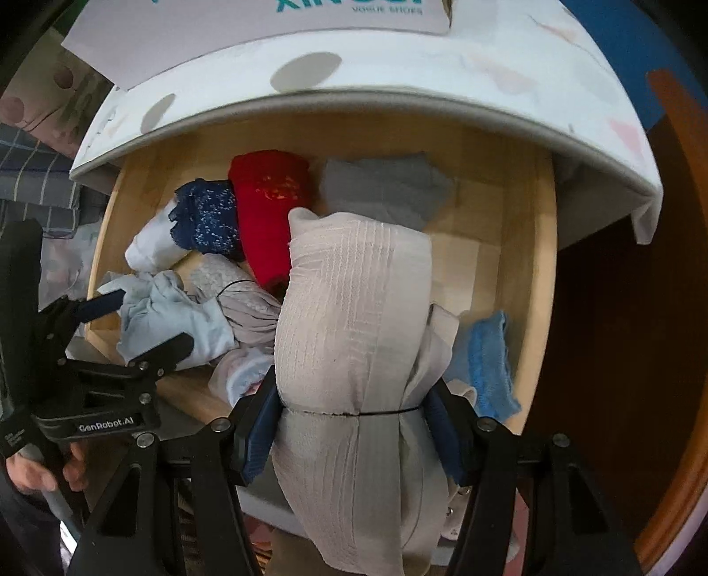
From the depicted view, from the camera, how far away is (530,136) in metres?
0.066

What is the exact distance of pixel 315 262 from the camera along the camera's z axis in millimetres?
102

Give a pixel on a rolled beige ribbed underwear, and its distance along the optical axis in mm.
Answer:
[354,310], 94 mm

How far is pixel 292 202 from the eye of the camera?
179 millimetres

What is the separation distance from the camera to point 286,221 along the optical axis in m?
0.174

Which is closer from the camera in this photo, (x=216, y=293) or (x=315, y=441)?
(x=315, y=441)

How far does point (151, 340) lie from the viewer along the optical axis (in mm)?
155

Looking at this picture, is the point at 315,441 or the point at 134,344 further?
the point at 134,344

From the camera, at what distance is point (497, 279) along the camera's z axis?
18.2 cm

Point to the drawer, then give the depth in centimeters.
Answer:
(508, 221), 17.0 centimeters

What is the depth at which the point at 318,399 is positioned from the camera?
0.289ft

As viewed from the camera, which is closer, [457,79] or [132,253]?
[457,79]

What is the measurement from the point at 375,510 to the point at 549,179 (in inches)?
7.07

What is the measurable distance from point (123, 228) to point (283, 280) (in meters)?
0.231

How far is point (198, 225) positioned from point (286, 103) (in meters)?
0.145

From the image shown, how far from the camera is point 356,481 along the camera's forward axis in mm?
74

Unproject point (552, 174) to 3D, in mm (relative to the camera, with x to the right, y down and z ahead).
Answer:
(116, -73, 113)

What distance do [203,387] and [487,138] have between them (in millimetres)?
327

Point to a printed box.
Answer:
(265, 26)

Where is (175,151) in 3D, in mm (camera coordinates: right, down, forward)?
(-224, -193, 262)
